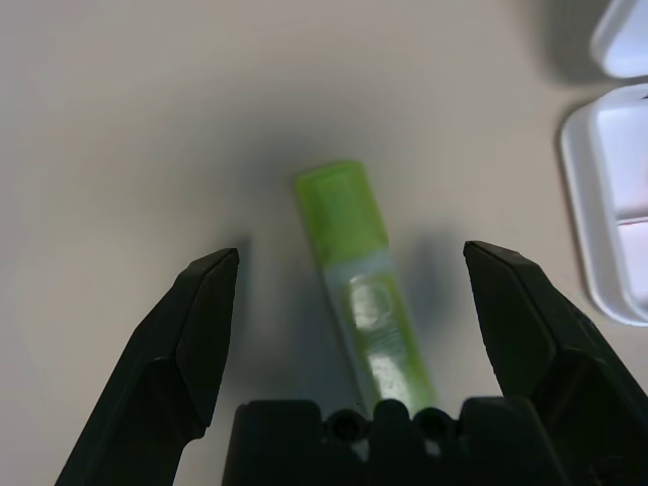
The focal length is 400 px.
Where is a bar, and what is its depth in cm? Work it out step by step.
Location: (354, 274)
Edge pixels: (330, 301), (394, 280)
Span in pixels = √((394 − 330)² + (301 − 280)²) = 67 px
Physical span ≈ 2.4 cm
Depth = focal length × physical span / span in pixels = 400 × 2.4 / 67 = 14.3 cm
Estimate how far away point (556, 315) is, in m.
0.08
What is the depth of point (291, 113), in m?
0.15
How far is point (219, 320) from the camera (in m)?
0.10
